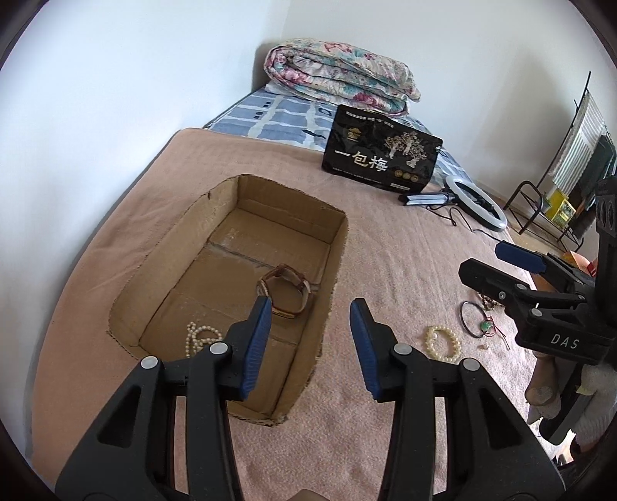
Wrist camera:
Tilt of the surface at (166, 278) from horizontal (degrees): 79 degrees
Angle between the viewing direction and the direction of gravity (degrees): 42 degrees
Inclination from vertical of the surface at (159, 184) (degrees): 90 degrees
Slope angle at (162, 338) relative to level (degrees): 1 degree
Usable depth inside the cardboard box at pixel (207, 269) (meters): 0.053 m
